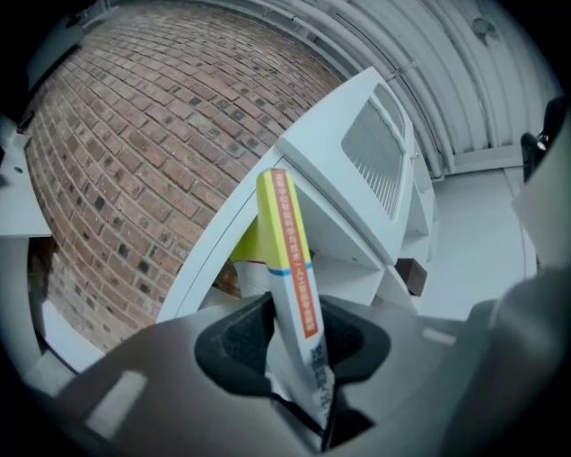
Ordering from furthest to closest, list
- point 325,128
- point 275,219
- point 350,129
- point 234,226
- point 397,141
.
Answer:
point 397,141
point 350,129
point 325,128
point 234,226
point 275,219

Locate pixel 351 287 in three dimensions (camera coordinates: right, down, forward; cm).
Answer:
(14.5, 13.1, 26.8)

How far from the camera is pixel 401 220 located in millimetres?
239

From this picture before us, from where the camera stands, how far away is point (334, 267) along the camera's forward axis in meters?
0.34

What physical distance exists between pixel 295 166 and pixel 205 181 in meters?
0.35

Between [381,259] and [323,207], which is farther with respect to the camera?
[381,259]

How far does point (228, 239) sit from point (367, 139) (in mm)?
287

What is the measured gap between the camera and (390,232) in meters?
0.22

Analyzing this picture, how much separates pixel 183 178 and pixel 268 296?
1.425 ft

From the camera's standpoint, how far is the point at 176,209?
337mm

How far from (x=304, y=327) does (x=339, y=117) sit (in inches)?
9.92

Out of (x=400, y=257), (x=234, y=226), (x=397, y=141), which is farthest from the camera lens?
(x=400, y=257)

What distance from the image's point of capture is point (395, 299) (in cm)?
49.5

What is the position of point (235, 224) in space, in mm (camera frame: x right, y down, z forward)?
(-47, -4, 124)

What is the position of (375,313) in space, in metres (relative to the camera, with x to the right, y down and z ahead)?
(0.051, 0.049, 0.061)

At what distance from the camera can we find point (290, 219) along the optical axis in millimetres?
81

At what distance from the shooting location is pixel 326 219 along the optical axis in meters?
0.19

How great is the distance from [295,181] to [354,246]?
0.15 metres

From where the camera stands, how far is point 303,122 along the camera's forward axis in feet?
0.44

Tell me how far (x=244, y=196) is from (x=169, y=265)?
0.40 meters

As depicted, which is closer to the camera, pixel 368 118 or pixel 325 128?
pixel 325 128

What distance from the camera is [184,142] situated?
33.4 cm

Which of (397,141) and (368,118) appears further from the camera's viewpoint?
(397,141)
